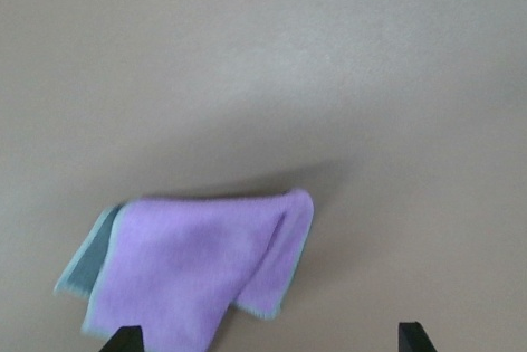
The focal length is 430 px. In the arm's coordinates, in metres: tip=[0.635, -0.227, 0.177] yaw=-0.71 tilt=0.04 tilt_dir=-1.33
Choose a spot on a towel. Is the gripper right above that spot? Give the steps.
Towel: pixel (161, 265)
Going straight down, the gripper lands at: (277, 223)
Error right in the picture ≈ -0.094 m
Error up in the picture ≈ -0.038 m
Picture right, in the arm's axes = (cos(yaw), sin(yaw)) = (cos(-0.71), sin(-0.71)) = (0.758, -0.652)
Picture up, in the arm's axes = (-sin(yaw), cos(yaw)) = (0.652, 0.758)
Move = error right × picture right + error up × picture up = -0.094 × (0.758, -0.652) + (-0.038) × (0.652, 0.758) = (-0.096, 0.032) m
Target = tip + move = (0.635, -0.227) + (-0.096, 0.032) = (0.539, -0.195) m
Distance to move = √((-0.096)² + 0.032²) = 0.101 m
Lined up (within 0.02 m)? 0.101 ≥ 0.02, so no
